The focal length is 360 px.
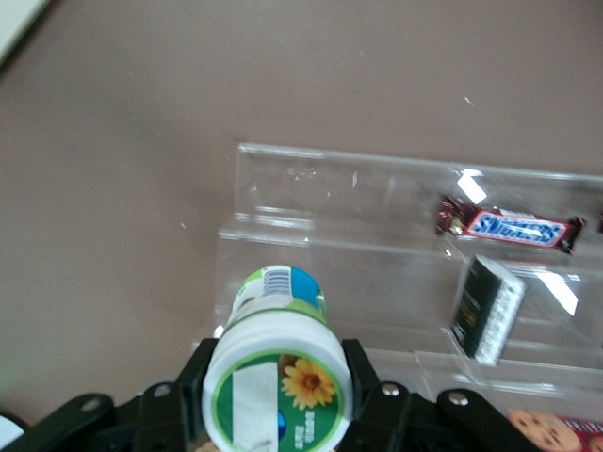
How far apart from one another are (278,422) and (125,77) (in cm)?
40.4

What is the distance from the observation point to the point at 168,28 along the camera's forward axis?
384 millimetres

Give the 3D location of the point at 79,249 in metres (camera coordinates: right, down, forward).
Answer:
(-0.278, 0.028, 0.443)

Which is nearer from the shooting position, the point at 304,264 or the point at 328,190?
the point at 304,264

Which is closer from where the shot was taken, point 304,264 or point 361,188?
point 304,264

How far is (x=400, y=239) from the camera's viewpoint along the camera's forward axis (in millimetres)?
419

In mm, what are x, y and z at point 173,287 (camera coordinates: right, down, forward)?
(-163, 76, 447)

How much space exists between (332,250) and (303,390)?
0.221m

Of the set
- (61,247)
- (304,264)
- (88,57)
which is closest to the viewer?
(304,264)

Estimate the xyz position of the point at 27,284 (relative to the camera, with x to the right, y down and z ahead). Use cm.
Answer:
(-35.4, 7.4, 45.7)

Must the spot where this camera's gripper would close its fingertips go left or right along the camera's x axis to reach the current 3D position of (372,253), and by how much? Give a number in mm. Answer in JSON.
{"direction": "right", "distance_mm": 72}

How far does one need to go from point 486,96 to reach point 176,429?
415mm

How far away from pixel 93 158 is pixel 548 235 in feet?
1.642

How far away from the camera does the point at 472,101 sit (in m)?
0.383

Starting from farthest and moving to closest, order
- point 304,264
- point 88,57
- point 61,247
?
point 61,247 → point 88,57 → point 304,264

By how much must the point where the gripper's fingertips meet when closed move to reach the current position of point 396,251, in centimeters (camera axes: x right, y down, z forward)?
(9.4, -3.0, 18.3)

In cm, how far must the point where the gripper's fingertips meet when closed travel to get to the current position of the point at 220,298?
30.8

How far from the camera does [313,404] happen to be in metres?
0.124

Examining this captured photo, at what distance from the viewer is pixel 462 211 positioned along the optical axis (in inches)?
14.42

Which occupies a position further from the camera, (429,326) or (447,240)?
(447,240)

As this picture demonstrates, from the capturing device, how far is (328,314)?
0.357 metres

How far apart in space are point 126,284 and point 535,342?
0.498 metres

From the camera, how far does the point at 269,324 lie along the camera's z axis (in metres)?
0.129

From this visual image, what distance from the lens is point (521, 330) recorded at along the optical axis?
0.422m

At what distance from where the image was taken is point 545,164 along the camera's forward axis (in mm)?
393

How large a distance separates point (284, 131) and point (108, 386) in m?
0.409

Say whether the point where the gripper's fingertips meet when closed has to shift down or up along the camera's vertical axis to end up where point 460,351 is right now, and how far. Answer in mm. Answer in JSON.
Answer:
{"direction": "down", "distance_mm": 57}
